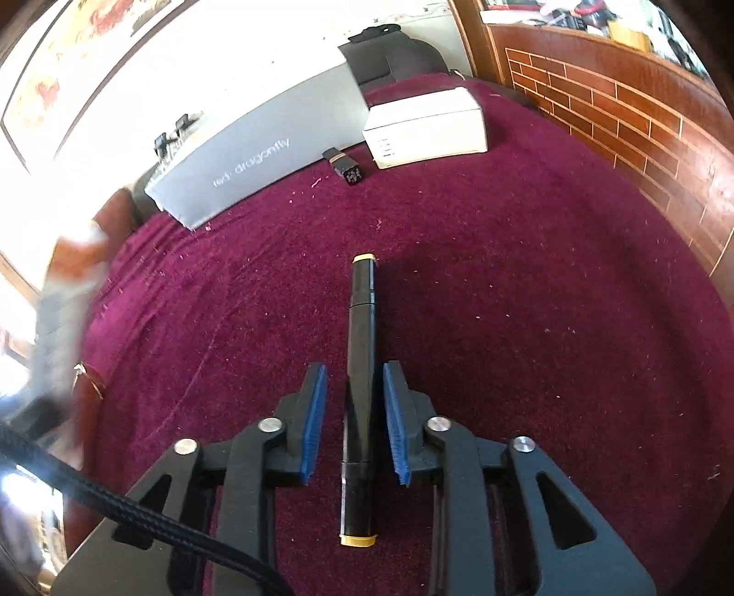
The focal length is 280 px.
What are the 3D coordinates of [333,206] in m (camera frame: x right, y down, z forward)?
(-0.017, -0.080, 0.230)

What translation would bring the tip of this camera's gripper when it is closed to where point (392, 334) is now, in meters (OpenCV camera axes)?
(0.018, -0.020, 0.011)

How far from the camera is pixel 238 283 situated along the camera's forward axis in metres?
0.223

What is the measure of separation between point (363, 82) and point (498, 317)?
1358 mm

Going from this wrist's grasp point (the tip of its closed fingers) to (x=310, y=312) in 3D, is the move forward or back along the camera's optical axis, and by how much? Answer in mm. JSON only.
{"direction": "forward", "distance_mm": 42}

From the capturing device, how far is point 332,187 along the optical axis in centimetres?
25.1

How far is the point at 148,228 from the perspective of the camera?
1.743ft

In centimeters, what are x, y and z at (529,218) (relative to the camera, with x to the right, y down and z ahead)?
(10.8, -5.1, 14.3)

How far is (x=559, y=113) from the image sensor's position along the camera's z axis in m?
0.563

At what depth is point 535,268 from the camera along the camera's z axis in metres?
0.125

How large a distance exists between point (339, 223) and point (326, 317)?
86 mm

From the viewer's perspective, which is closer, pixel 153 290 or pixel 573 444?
pixel 573 444

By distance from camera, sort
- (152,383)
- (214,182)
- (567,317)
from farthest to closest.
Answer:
(214,182) → (152,383) → (567,317)

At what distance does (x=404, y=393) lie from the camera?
88 mm

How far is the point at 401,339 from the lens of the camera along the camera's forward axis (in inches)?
5.38

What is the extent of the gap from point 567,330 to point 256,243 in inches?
9.67

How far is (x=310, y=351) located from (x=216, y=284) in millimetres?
138

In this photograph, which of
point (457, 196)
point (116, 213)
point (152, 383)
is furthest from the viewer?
point (116, 213)

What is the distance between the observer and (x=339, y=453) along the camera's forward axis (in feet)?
0.377

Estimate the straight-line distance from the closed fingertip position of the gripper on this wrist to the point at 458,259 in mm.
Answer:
86

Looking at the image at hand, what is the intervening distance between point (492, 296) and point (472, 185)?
98 mm

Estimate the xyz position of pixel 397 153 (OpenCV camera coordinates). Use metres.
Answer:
(0.038, -0.129, 0.220)

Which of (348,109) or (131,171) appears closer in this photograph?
(348,109)

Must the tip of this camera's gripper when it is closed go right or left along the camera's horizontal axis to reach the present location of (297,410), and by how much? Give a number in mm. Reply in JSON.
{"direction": "left", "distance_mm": 19}

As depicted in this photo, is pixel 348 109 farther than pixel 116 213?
No

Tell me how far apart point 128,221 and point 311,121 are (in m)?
1.752

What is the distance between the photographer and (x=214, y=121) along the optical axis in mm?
360
